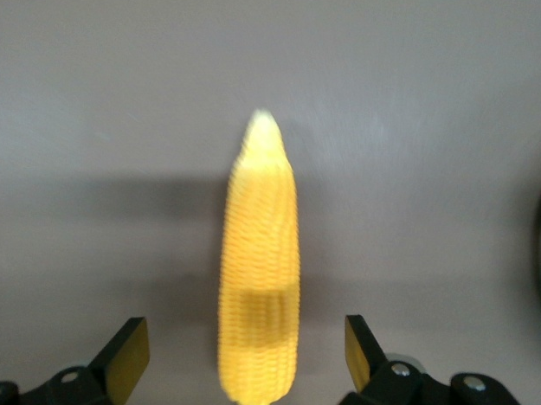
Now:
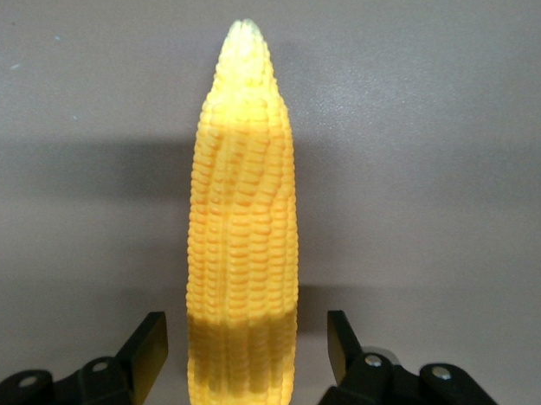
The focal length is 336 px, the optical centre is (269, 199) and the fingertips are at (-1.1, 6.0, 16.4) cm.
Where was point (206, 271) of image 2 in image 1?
[237, 278]
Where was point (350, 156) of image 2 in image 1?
[336, 194]
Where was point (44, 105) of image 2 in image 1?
[118, 160]
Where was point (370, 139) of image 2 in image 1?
[351, 183]
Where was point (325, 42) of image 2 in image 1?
[317, 121]
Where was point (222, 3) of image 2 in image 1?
[245, 94]
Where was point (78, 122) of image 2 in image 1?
[141, 170]
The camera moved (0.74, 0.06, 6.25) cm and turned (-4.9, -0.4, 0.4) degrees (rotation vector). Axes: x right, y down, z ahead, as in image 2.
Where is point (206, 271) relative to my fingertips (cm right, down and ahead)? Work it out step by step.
Match in image 1: (237, 278)
Lens distortion: small
Corrected for the turn = (237, 278) rotated by (4.9, 0.4, -0.4) degrees = (240, 248)
Parallax in x = 240 - 206 = 34 px
Pixels from centre = 240 - 269 = -29 px
Depth = (focal length · move right - pixels from centre · move ahead) / parallax = (336 · 0.74 - (-29) · 6.25) / 34 = (248.64 - (-181.25)) / 34 = 429.89 / 34 = 12.6 cm
Right of the camera = (x - centre x) · depth / focal length = (206 - 269) · 12.6 / 336 = -2.4 cm
Down from the camera = (y - centre y) · depth / focal length = (271 - 199) · 12.6 / 336 = 2.7 cm
From the fingertips = (right, down, depth) - fingertips = (-2.4, 2.7, 12.6) - (-1.1, 6.0, 16.4) = (-1.3, -3.3, -3.8) cm
Between the fingers? no
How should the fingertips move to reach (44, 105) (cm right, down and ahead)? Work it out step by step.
Match in image 1: (118, 160)
Lens distortion: small
Corrected for the turn = (118, 160) rotated by (4.9, 0.4, -0.4) degrees = (118, 132)
Parallax in x = 118 - 44 = 74 px
Pixels from centre = 118 - 269 = -151 px
Depth = (focal length · move right - pixels from centre · move ahead) / parallax = (336 · 0.74 - (-151) · 6.25) / 74 = (248.64 - (-943.75)) / 74 = 1192.39 / 74 = 16.1 cm
Right of the camera ≈ -10.9 cm
Down from the camera ≈ -4.6 cm
From the fingertips = (right, down, depth) - fingertips = (-10.9, -4.6, 16.1) - (-1.1, 6.0, 16.4) = (-9.8, -10.6, -0.3) cm
Between the fingers? no
